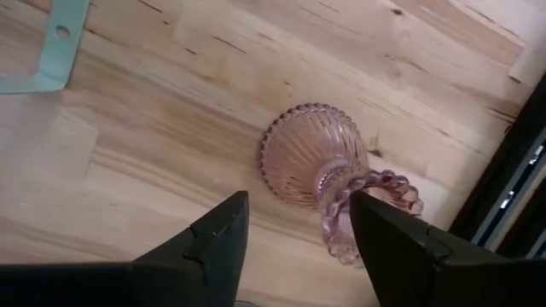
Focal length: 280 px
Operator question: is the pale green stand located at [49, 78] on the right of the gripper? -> No.
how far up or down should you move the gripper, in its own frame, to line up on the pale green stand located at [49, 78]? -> 4.2 cm up.
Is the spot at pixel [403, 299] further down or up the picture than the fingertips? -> Down.
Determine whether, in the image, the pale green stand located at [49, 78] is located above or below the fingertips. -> Above.
